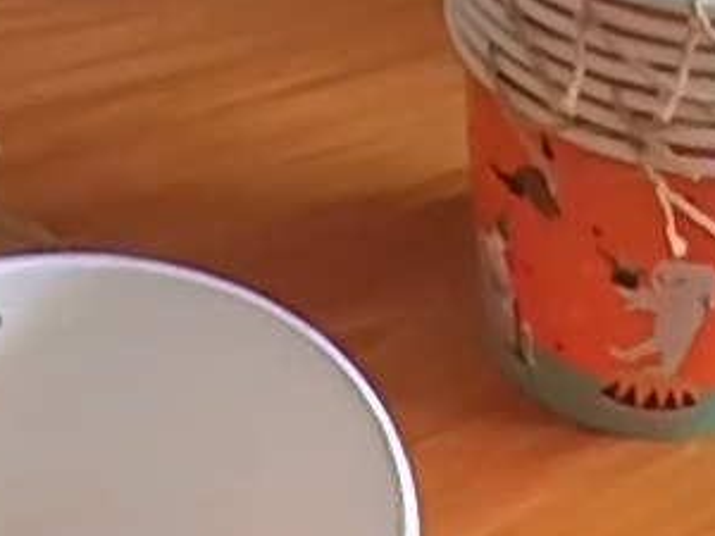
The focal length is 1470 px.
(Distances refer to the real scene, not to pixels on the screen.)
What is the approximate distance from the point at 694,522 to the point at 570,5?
0.606 feet

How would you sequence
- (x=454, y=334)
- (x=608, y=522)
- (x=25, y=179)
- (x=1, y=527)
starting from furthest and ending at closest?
(x=25, y=179) → (x=454, y=334) → (x=608, y=522) → (x=1, y=527)

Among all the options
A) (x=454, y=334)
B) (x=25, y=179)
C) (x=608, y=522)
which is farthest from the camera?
(x=25, y=179)

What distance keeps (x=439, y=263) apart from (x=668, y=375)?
0.408 feet

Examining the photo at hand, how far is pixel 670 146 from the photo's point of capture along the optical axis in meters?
0.391

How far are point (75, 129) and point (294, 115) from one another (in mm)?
92

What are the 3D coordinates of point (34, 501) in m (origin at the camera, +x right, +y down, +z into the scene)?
(-0.086, 0.063, 0.409)

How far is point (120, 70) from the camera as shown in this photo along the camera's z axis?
656 mm

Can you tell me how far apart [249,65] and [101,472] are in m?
0.290

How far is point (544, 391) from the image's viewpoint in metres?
0.515

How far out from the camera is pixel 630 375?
1.569 feet

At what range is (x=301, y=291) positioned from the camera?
1.879 feet

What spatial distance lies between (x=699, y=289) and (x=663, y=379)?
0.048 metres

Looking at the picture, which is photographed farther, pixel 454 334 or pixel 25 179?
pixel 25 179

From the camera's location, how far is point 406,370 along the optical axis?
532 mm

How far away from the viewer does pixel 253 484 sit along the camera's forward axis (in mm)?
424

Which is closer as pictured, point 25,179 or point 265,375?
point 265,375

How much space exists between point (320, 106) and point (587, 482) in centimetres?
23.3

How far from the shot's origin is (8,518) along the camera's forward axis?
1.331 ft

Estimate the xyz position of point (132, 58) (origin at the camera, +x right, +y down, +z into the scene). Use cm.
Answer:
(-9.9, -9.3, 66.1)

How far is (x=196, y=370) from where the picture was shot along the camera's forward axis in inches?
16.49

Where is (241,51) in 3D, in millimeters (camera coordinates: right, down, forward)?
(-52, -98, 669)
